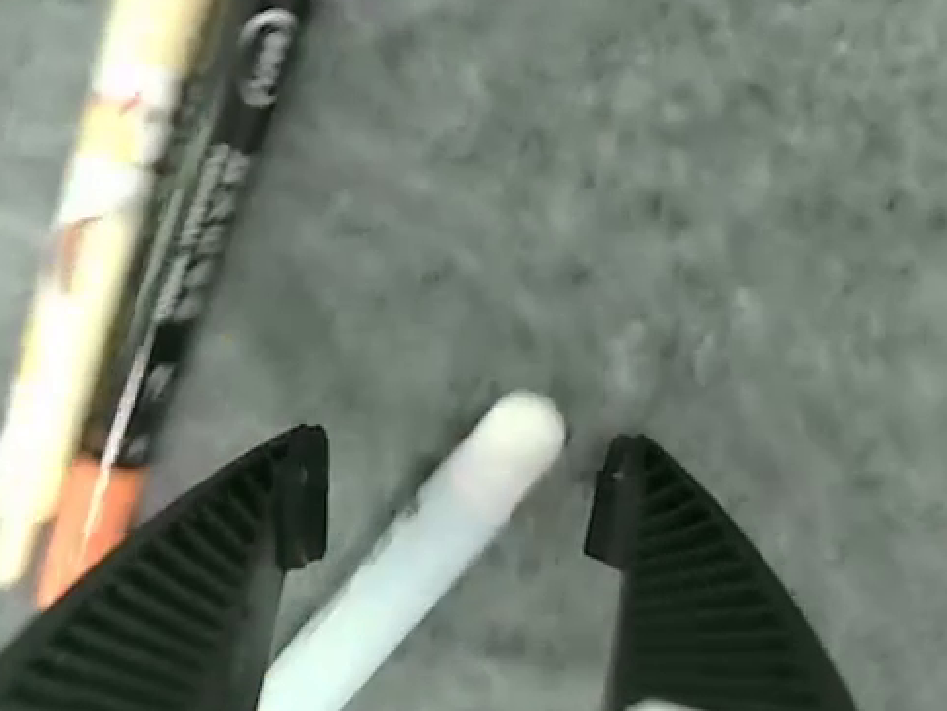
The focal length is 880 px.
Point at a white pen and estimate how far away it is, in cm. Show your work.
Location: (405, 575)
Opposite edges: (363, 561), (425, 615)
Span in pixels = sqrt((425 - 363)^2 + (615 - 561)^2) = 82 px
Physical span: about 1.2 cm
Depth = focal length * physical span / span in pixels = 880 * 1.2 / 82 = 12.9 cm
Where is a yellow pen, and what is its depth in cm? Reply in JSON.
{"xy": [122, 170], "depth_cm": 11.9}
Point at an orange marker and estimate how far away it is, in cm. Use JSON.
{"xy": [229, 137], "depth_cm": 11.9}
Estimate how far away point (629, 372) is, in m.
0.125
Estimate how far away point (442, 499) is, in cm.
12.7
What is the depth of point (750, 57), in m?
0.116
